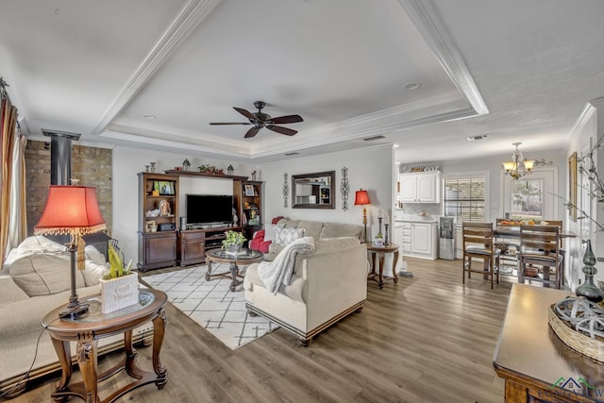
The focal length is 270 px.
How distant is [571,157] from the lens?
173 inches

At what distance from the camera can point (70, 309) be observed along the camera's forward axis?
171 centimetres

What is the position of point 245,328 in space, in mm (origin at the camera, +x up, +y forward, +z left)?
(-1361, 2877, 600)

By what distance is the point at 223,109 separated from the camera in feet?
13.1

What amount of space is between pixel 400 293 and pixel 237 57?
147 inches

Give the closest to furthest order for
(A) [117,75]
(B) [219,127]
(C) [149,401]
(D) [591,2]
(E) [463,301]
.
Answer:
(D) [591,2]
(C) [149,401]
(A) [117,75]
(E) [463,301]
(B) [219,127]

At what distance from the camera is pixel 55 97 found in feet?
10.1

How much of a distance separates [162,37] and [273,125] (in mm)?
1819

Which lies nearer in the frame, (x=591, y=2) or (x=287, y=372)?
(x=591, y=2)

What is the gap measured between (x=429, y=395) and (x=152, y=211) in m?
5.32

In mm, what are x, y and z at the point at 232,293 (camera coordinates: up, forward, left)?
(-1344, 3914, 1008)

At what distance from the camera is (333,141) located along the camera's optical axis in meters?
4.72

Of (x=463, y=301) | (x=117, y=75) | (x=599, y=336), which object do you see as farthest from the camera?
(x=463, y=301)

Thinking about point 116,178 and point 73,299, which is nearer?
point 73,299

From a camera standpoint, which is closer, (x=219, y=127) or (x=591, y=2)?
(x=591, y=2)

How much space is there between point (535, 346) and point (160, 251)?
561 cm

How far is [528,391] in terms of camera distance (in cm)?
86

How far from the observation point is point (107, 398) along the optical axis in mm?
1772

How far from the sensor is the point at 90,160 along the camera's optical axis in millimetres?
4891

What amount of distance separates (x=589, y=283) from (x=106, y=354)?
3.39 m

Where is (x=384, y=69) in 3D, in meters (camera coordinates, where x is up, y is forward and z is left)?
(1.35, 2.74, -0.84)

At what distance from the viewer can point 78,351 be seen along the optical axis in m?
1.58

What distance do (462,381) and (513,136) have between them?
156 inches
